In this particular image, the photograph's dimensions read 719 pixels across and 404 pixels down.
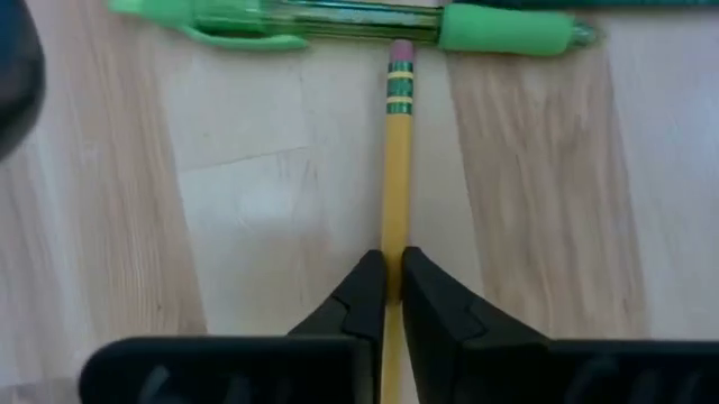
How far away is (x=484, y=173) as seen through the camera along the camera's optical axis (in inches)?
3.44

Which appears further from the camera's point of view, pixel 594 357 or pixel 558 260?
pixel 558 260

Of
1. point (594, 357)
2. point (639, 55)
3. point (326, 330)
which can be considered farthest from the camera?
point (639, 55)

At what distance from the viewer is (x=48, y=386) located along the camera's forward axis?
0.104 m

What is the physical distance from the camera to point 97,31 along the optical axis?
0.089 metres

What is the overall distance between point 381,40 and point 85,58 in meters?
0.074

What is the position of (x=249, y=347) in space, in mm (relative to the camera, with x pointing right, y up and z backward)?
(-11, -14, -35)

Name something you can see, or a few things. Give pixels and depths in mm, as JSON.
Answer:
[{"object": "yellow pencil", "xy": [394, 168], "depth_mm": 86}]

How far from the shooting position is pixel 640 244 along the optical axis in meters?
0.087

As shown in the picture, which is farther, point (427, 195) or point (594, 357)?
point (427, 195)

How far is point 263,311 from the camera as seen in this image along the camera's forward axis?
9.6 centimetres

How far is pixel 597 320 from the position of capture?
91mm

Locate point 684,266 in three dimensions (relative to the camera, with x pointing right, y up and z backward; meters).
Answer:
(0.078, -0.015, -0.087)

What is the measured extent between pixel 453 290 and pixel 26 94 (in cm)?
11.6

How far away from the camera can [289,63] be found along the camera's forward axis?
0.284 feet

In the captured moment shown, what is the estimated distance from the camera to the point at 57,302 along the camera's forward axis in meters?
0.100

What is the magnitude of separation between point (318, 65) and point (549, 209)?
6.5 centimetres
